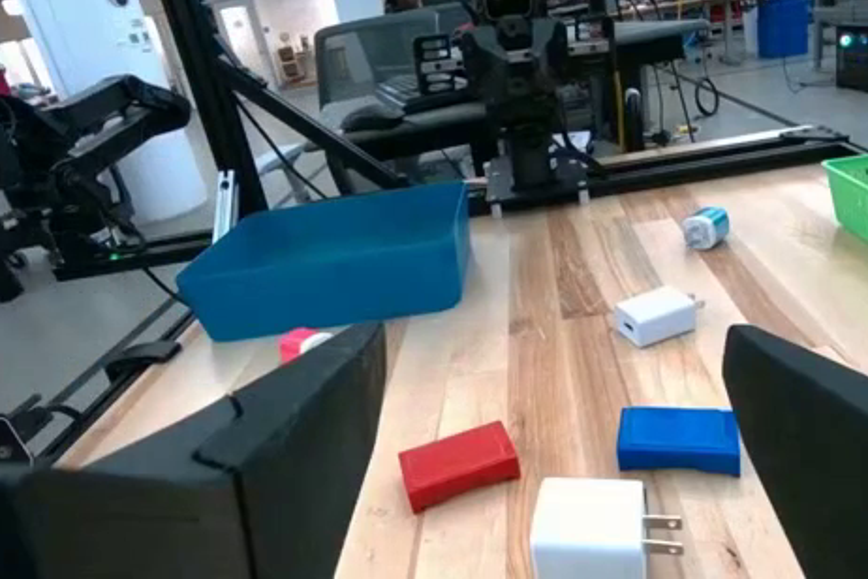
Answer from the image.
[INFO] approach-axis distance from the fingertips to the white plug block @ (x=656, y=314): 29 centimetres
[INFO] three-part TCP move to the red block @ (x=465, y=463): Left 3 centimetres, down 17 centimetres and forward 17 centimetres
[INFO] the white plug block @ (x=656, y=314) lateral offset from jaws: Right 10 centimetres
